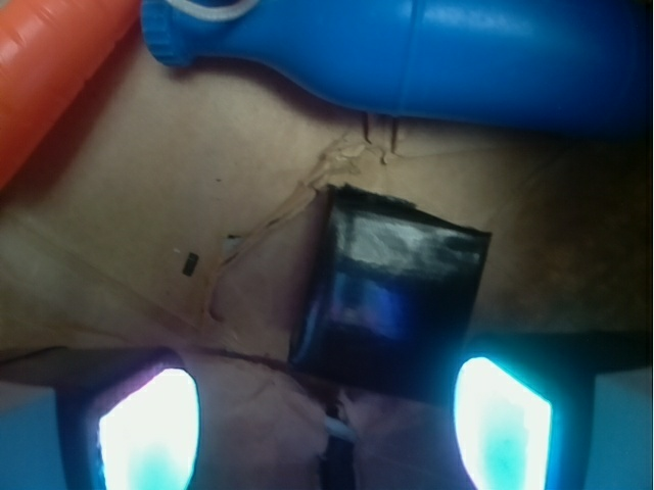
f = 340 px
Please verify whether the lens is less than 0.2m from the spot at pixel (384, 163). Yes.
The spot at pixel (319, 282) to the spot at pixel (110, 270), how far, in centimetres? 6.4cm.
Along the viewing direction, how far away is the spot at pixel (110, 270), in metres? 0.099m.
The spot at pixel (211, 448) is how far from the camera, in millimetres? 100mm.
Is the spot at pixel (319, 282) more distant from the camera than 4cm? Yes.
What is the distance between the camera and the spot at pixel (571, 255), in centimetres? 10.1cm.
